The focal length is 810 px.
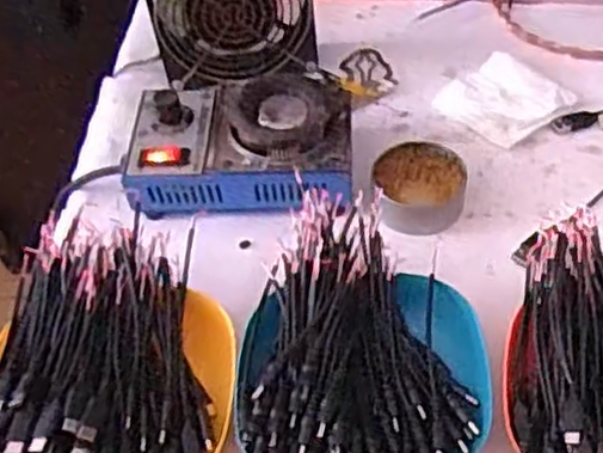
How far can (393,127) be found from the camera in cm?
62.3

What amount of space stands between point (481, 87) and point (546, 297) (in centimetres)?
23.7

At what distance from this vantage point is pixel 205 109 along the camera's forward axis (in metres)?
0.59

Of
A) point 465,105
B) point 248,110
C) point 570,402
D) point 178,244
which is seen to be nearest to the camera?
point 570,402

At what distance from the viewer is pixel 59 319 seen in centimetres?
47.7

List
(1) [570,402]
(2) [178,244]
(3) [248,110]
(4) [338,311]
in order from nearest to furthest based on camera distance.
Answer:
(1) [570,402], (4) [338,311], (2) [178,244], (3) [248,110]

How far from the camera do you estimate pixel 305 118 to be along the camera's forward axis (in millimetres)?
553

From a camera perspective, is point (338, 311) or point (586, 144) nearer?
point (338, 311)

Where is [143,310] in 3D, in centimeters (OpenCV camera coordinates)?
(-9.0, 4.9, 48.1)

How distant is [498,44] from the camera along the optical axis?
2.216 ft

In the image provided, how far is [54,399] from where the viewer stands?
0.43m

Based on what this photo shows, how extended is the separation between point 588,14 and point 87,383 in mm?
510

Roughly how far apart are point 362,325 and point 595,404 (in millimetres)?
133

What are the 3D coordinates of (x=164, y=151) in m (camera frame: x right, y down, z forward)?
(-0.090, -0.049, 0.564)

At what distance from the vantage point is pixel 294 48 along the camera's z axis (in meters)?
0.66

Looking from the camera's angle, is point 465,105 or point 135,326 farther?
point 465,105

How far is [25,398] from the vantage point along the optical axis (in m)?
0.44

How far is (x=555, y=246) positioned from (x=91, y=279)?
27.4 cm

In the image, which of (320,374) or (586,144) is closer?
(320,374)

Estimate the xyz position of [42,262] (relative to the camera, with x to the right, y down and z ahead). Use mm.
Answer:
(-151, 22, 501)

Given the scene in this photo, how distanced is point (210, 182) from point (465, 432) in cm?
23.8

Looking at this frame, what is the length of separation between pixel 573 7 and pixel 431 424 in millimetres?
434

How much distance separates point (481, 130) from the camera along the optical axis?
23.92 inches
